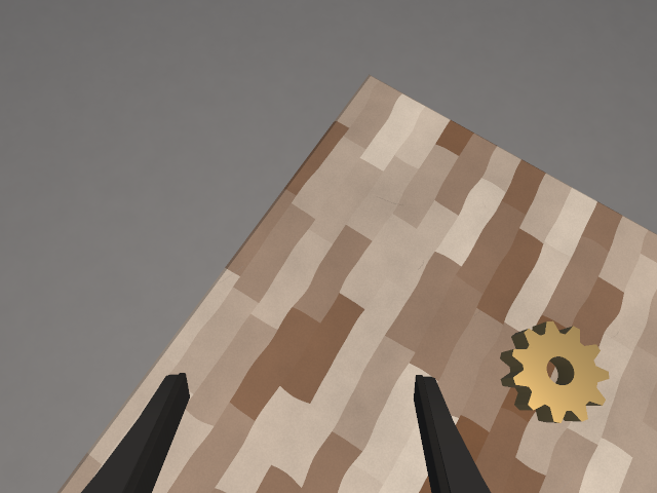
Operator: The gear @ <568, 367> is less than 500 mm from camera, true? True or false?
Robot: True
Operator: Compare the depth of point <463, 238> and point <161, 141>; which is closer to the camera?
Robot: point <463, 238>
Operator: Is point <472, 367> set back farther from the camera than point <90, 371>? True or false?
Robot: False
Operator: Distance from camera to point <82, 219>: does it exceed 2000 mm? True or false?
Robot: False
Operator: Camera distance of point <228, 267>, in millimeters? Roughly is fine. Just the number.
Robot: 243
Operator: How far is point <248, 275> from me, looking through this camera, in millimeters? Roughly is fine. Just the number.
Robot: 242
